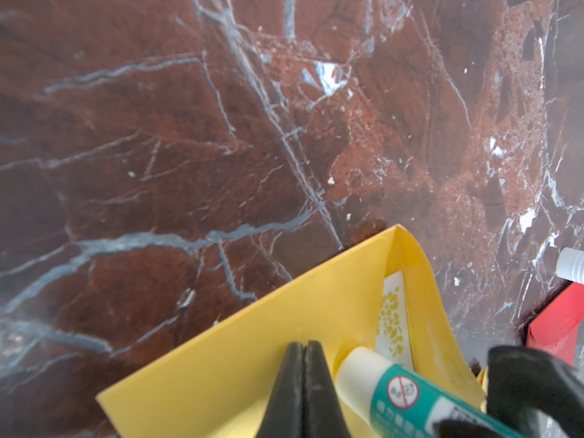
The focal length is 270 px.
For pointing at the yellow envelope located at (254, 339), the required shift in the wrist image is up.
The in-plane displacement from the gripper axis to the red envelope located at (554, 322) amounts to 20.2 cm to the right and 8.7 cm down.
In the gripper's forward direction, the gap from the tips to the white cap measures 9.8 cm.
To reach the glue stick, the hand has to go right.
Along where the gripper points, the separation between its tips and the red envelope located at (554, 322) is 8.8 cm.
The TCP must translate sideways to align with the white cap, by 21.2 cm to the right.
